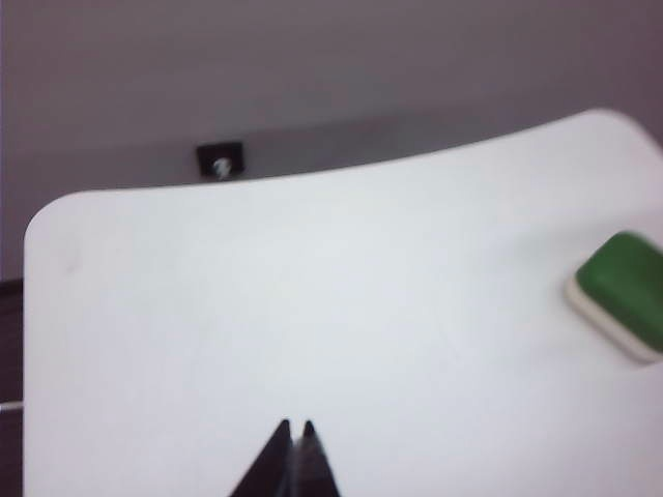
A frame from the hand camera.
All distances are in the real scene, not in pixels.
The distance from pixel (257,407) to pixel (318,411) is 1.9 in.
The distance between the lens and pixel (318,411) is 14.9 in.
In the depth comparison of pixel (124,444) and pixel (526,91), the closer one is pixel (124,444).
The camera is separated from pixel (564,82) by 39.3 in.
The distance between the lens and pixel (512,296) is 18.0 in.
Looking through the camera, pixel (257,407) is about 14.7 in away.
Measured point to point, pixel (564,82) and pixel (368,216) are 29.2 in apart.
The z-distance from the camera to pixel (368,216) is 19.5 in.
